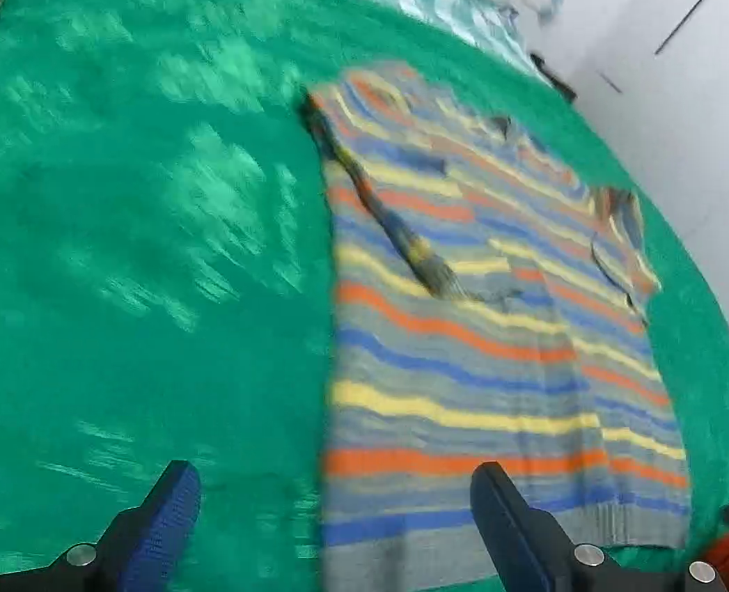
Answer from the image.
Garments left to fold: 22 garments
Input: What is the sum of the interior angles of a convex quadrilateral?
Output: The interior angles of a convex quadrilateral sum to 360 degrees.
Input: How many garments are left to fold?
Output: 22 garments
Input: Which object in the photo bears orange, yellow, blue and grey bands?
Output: The object is a striped knitted garment.
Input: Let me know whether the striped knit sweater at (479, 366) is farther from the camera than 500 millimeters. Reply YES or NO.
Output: NO
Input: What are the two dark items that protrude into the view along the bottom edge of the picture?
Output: Gripper fingers
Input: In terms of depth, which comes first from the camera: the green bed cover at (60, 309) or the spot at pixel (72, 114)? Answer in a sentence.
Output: The green bed cover at (60, 309) is nearer.
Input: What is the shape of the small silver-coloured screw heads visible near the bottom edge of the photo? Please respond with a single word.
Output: Round
